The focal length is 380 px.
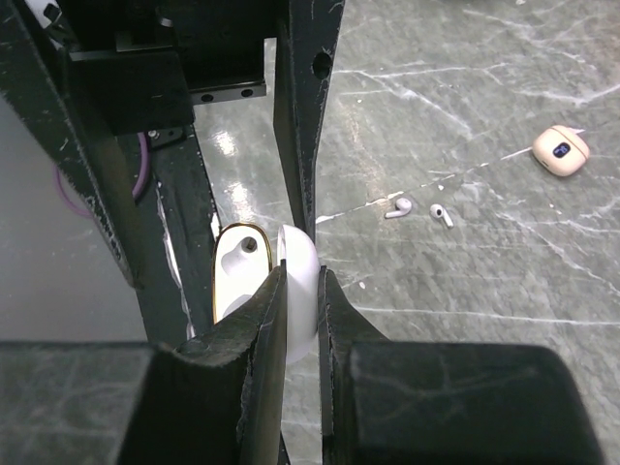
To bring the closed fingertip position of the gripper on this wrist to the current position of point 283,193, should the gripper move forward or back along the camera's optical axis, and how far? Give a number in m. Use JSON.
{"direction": "forward", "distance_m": 0.302}

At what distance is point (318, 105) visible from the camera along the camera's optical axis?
5.80 inches

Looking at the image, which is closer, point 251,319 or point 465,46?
point 251,319

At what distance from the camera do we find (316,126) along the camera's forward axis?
0.495 feet

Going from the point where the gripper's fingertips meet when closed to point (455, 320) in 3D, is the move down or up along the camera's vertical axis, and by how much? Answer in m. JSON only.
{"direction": "down", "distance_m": 0.078}

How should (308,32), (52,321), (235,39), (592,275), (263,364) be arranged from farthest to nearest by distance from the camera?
(52,321)
(592,275)
(235,39)
(308,32)
(263,364)

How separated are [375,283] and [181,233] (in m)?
0.234

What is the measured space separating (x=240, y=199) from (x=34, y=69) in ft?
1.117

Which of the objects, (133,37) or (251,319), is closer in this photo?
(251,319)

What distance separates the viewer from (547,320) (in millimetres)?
399

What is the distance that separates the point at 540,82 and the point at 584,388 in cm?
34.1

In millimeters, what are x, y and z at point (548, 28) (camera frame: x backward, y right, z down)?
(-453, 279, -243)

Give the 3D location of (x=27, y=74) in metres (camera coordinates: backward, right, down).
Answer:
(-0.116, -0.089, -0.048)

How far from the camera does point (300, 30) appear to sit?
130mm

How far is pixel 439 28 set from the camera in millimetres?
467

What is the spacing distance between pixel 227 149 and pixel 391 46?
0.241 m

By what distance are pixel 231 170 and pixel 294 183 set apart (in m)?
0.315

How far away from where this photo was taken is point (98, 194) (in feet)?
0.459

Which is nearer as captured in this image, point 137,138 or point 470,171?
point 470,171

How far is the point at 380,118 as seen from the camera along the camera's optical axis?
17.92 inches

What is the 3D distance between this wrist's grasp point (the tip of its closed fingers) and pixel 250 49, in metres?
0.100

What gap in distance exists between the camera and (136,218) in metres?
0.169

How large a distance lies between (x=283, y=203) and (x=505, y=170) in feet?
0.842

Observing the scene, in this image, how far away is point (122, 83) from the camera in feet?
0.510

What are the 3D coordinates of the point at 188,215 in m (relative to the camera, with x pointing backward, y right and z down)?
(-0.455, -0.154, -0.018)

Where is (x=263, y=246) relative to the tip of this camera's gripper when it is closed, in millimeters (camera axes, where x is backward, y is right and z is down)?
(0, -16, -12)

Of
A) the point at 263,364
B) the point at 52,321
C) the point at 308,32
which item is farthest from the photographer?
the point at 52,321
